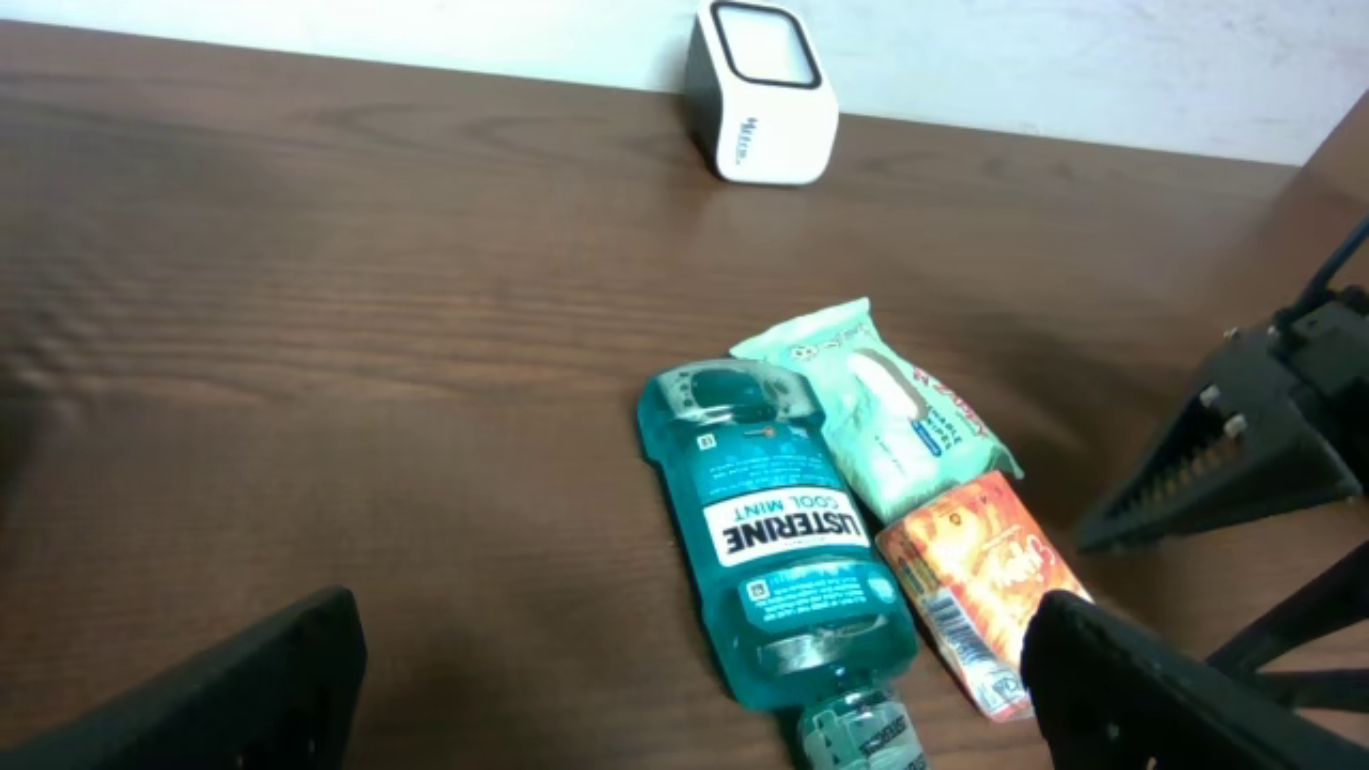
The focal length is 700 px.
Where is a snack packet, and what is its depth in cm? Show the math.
Location: (972, 557)
Endpoints: (935, 638), (1055, 552)
Size in the image = √((1055 - 935)² + (638 - 552)²) = 148 px
Actual size ≈ 5.2 cm
Distance = focal length · actual size / size in the image = 700 · 5.2 / 148 = 24.6 cm
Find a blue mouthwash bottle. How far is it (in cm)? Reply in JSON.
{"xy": [805, 610], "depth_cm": 21.2}
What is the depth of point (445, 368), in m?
0.30
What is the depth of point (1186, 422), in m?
0.22
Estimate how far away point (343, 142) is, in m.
0.42
